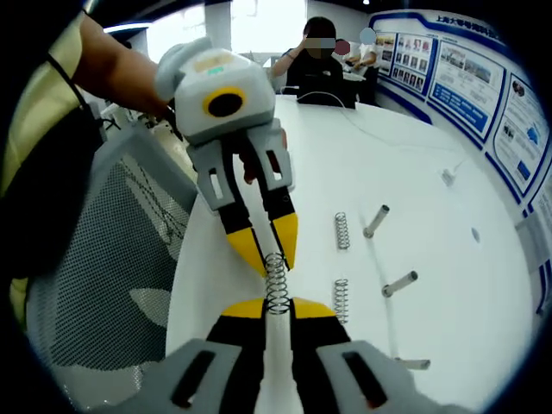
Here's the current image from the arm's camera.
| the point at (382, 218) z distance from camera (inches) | 8.0 |
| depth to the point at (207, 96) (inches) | 3.4 |
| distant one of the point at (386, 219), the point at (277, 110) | point at (277, 110) |
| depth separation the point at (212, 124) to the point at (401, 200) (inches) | 6.7 |
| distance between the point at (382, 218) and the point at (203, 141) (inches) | 8.5 |
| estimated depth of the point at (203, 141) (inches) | 5.3 |
